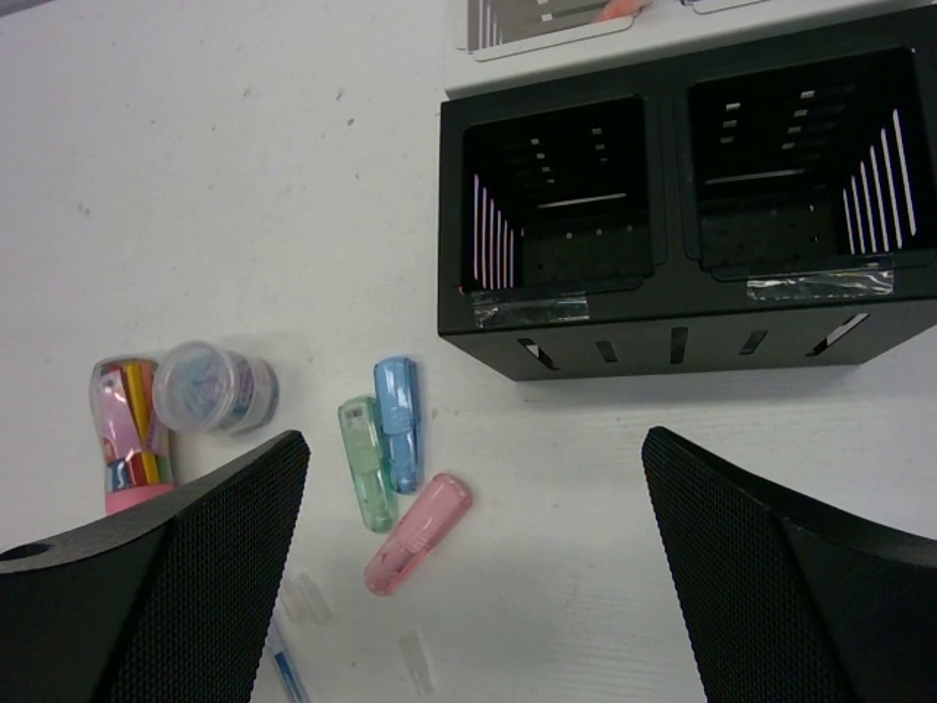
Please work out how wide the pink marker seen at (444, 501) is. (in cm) 2.6 centimeters
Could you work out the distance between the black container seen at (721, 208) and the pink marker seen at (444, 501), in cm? 22.8 centimeters
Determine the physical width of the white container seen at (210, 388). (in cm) 5.4 centimeters
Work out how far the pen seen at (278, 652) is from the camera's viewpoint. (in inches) 14.4 inches
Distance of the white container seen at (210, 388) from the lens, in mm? 363 millimeters
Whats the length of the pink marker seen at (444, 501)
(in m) 0.087 meters
